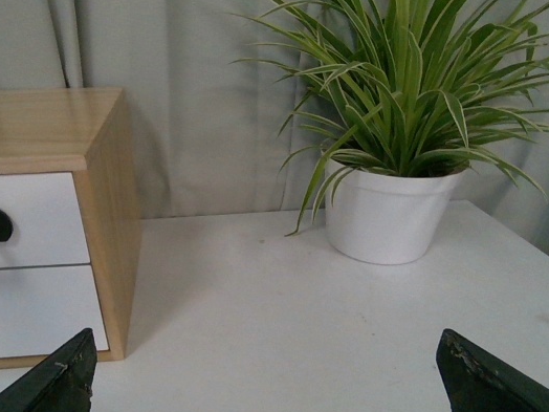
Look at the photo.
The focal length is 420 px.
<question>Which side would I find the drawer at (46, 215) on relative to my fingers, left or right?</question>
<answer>Left.</answer>
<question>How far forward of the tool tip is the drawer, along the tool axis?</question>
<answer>211 mm.</answer>
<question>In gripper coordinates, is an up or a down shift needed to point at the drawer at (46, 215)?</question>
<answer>Down.</answer>
